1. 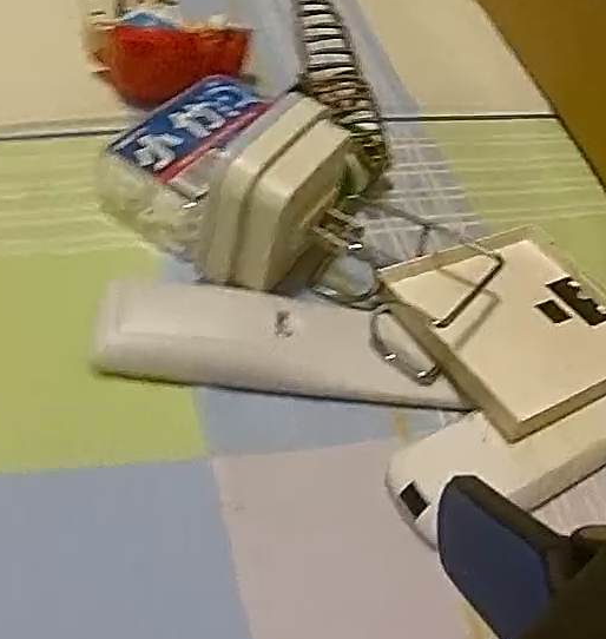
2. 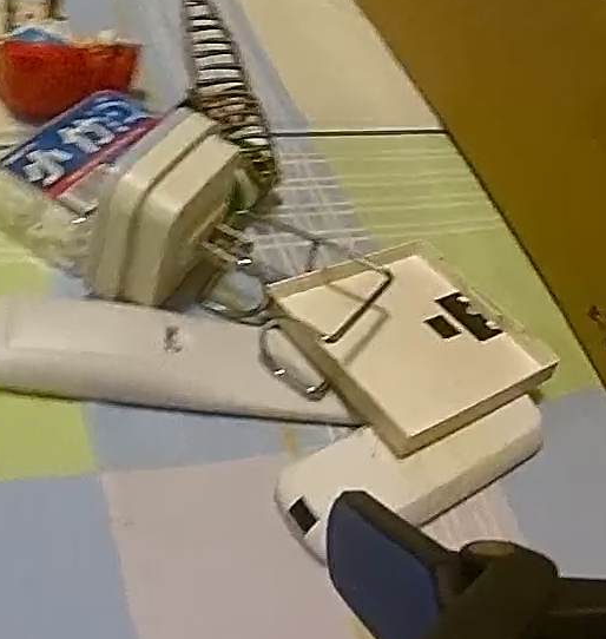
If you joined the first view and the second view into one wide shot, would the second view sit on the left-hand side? No
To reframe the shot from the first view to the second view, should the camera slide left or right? Right
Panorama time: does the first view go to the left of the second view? Yes
